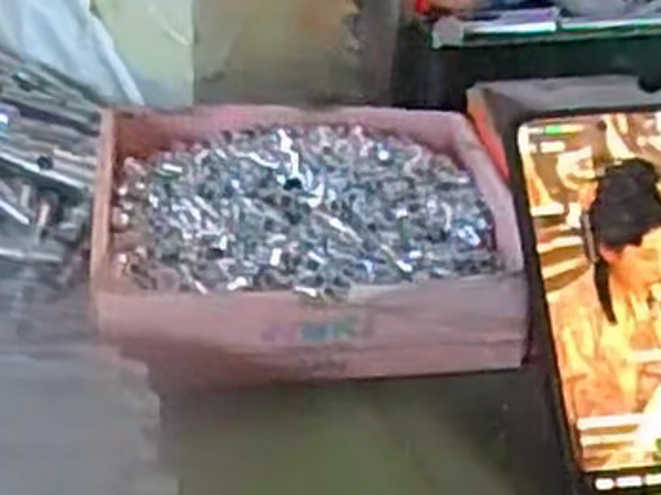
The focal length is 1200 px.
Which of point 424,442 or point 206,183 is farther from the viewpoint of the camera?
point 206,183

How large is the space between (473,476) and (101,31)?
33.2 centimetres

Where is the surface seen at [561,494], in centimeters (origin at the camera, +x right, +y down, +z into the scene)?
(8.4, 9.0, 43.9)

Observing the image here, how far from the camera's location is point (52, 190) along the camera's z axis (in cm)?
56.7

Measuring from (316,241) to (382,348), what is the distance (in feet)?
0.177

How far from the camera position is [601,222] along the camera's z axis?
1.540 ft

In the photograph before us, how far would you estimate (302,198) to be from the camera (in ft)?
1.682

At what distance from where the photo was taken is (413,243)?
502 mm

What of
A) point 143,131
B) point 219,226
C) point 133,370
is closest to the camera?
point 133,370

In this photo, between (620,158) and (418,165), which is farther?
(418,165)

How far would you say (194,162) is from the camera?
53.0 centimetres

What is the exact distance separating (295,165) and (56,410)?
165mm

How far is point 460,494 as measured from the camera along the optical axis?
43.5cm

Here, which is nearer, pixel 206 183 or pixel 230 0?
pixel 206 183

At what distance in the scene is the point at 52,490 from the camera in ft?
1.293

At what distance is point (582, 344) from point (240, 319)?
5.07 inches

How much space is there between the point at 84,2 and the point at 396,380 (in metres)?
0.291

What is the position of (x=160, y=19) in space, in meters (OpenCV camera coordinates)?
(-0.086, -0.114, 0.608)

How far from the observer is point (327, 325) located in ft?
1.519

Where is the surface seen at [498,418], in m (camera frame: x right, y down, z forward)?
(0.065, 0.066, 0.464)

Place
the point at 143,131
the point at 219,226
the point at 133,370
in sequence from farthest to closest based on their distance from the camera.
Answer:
the point at 143,131 > the point at 219,226 > the point at 133,370

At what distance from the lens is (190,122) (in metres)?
0.560

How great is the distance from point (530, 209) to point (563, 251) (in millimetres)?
20
